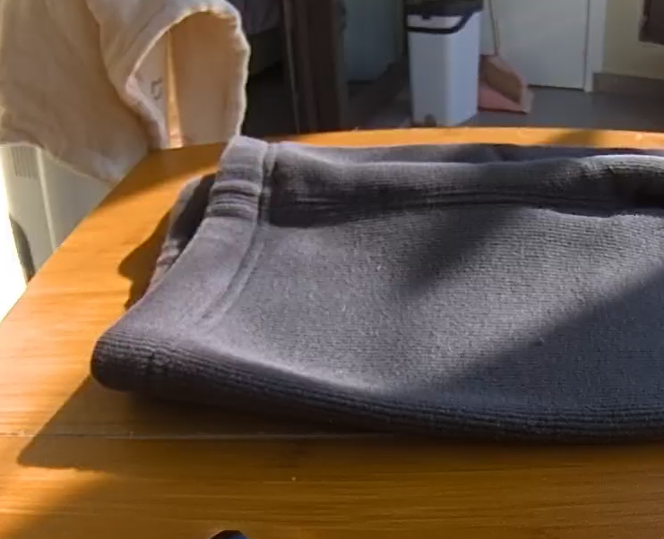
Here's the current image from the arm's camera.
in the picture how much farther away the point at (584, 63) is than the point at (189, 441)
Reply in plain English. In this image, the point at (584, 63) is behind the point at (189, 441) by roughly 2082 millimetres.
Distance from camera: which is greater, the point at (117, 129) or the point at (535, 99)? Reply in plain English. Comparing the point at (535, 99) and the point at (117, 129), the more distant object is the point at (535, 99).
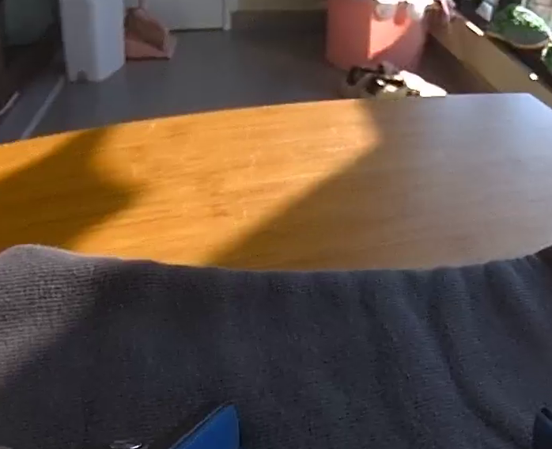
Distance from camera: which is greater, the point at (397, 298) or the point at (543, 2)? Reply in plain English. Comparing the point at (543, 2) and the point at (397, 298), the more distant object is the point at (543, 2).
